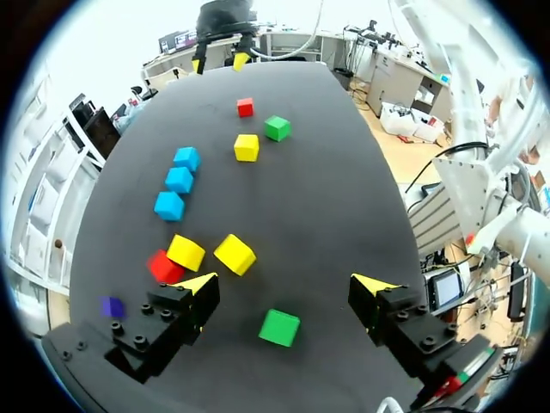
The green cube at <278, 328> and the spot at <186, 310> are 4.4 inches apart.
Seen from the camera, the green cube at <278, 328> lies at a depth of 5.7 inches.
Between the spot at <378, 329> and the spot at <266, 238>, the lens is nearest to the spot at <378, 329>.
The estimated distance from the spot at <266, 238> to the spot at <168, 235> is 5.6 inches.
Measured from the camera, the spot at <168, 235> is 8.6 inches away.
The range from the camera to the spot at <186, 310> is 2.4 inches.
The spot at <380, 278> lies at roughly 7.5 inches from the camera.
In this image, the depth of the spot at <347, 265> is roughly 7.9 inches.
